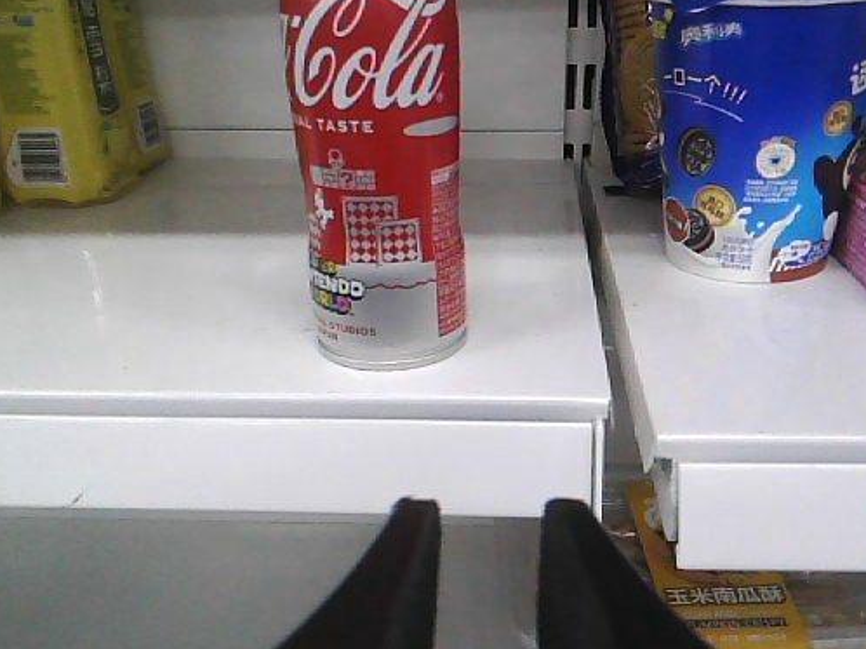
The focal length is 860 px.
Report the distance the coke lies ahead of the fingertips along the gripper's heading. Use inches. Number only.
6.0

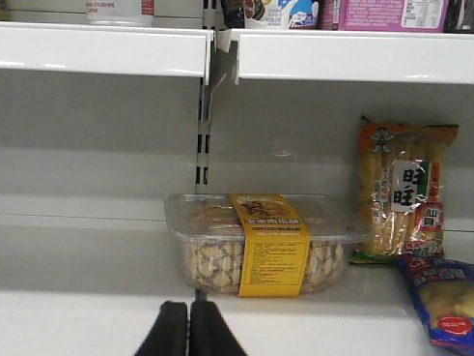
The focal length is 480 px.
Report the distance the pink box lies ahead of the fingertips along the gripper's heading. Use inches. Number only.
12.7

